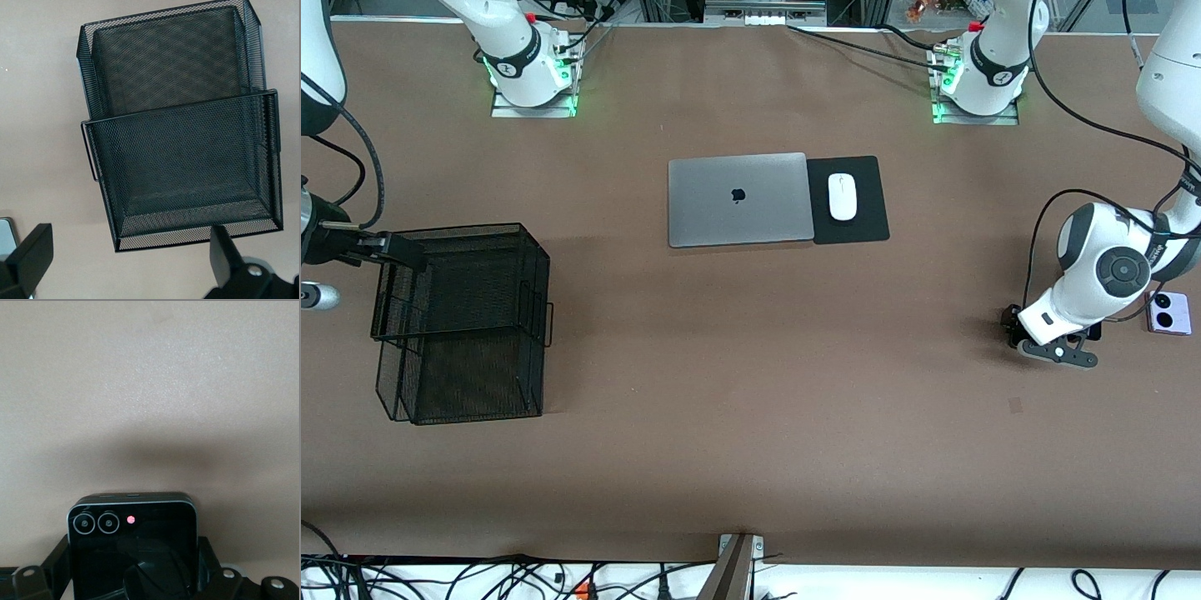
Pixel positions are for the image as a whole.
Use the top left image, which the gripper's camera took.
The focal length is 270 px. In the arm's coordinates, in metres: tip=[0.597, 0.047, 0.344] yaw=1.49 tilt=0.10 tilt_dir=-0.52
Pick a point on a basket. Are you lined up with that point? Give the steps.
Basket: pixel (181, 140)
Going straight down, the gripper lands at: (151, 128)
Error right in the image ≈ 0.055 m
Error up in the image ≈ -0.024 m
Image right, in the arm's axes = (cos(yaw), sin(yaw)) = (cos(1.49), sin(1.49)) = (0.081, 0.997)
Image up, in the arm's axes = (-sin(yaw), cos(yaw)) = (-0.997, 0.081)
Move = error right × image right + error up × image up = 0.055 × (0.081, 0.997) + (-0.024) × (-0.997, 0.081) = (0.028, 0.053) m
Goal = tip + move = (0.597, 0.047) + (0.028, 0.053) = (0.625, 0.100) m
Distance to move = √(0.028² + 0.053²) = 0.060 m
Lined up (within 0.02 m)? 0.060 ≥ 0.02, so no
